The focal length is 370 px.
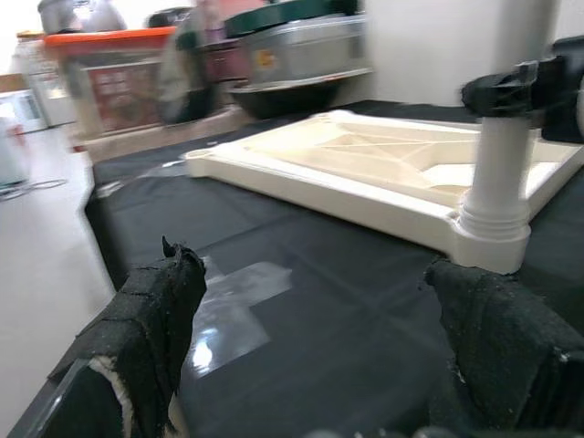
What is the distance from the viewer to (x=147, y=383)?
70mm

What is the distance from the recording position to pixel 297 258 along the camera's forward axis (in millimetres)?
363

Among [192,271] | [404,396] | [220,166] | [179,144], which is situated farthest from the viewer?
[179,144]

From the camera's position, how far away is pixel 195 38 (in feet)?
3.813

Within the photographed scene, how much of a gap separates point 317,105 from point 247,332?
0.825 metres

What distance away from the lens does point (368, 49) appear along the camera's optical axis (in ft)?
3.363

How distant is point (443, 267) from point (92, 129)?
1.193m

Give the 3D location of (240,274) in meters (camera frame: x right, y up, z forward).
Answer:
(-0.052, -0.053, 0.349)

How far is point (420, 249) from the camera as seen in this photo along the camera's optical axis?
35.1 cm

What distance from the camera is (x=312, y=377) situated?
0.772 ft

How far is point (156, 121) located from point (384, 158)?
2.787 ft

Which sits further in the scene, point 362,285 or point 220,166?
point 220,166

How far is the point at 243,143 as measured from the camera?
64.9cm

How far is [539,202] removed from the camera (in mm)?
373

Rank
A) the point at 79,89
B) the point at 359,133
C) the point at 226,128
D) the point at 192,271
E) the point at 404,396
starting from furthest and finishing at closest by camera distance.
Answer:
the point at 226,128, the point at 79,89, the point at 359,133, the point at 404,396, the point at 192,271

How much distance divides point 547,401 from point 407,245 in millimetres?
308

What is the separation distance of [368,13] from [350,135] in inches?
20.82

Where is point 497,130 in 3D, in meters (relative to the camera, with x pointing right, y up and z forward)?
(0.133, 0.058, 0.244)

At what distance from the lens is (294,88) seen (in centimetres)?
93.4

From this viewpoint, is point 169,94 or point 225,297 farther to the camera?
point 169,94

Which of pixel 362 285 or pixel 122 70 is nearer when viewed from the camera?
pixel 362 285

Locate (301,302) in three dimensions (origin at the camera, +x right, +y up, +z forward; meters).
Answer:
(0.005, -0.069, 0.304)

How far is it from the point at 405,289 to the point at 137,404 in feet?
0.868
